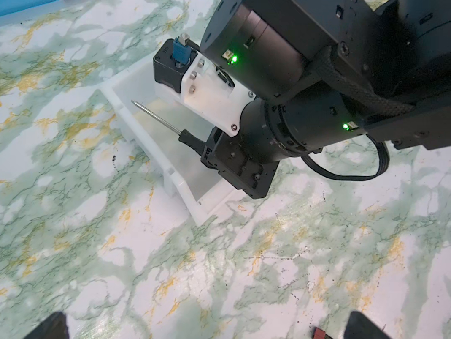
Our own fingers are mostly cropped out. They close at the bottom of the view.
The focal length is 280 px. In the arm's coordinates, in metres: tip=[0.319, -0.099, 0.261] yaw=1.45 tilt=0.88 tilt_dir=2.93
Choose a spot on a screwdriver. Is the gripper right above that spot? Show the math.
Screwdriver: pixel (158, 117)
Spot straight below the gripper: (175, 304)
Offset right in the picture ≈ -0.031 m
Offset up in the picture ≈ 0.221 m
Picture right, in the arm's axes = (cos(yaw), sin(yaw)) = (cos(1.45), sin(1.45)) = (0.121, 0.993)
Picture up, in the arm's axes = (-sin(yaw), cos(yaw)) = (-0.993, 0.121)
Move = offset right · picture right + offset up · picture up = -0.031 · (0.121, 0.993) + 0.221 · (-0.993, 0.121) = (-0.223, -0.004) m
Goal = tip + move = (0.319, -0.099) + (-0.223, -0.004) = (0.096, -0.103) m
Length of the move = √((-0.223)² + (-0.004)²) = 0.223 m
Lined up (within 0.02 m)? 0.223 ≥ 0.02, so no
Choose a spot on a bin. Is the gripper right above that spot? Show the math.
Bin: pixel (167, 173)
Spot straight below the gripper: (175, 304)
Offset right in the picture ≈ -0.015 m
Offset up in the picture ≈ 0.117 m
Picture right, in the arm's axes = (cos(yaw), sin(yaw)) = (cos(1.45), sin(1.45)) = (0.121, 0.993)
Picture up, in the arm's axes = (-sin(yaw), cos(yaw)) = (-0.993, 0.121)
Move = offset right · picture right + offset up · picture up = -0.015 · (0.121, 0.993) + 0.117 · (-0.993, 0.121) = (-0.118, -0.001) m
Goal = tip + move = (0.319, -0.099) + (-0.118, -0.001) = (0.201, -0.100) m
Length of the move = √((-0.118)² + (-0.001)²) = 0.118 m
Lined up (within 0.02 m)? 0.118 ≥ 0.02, so no
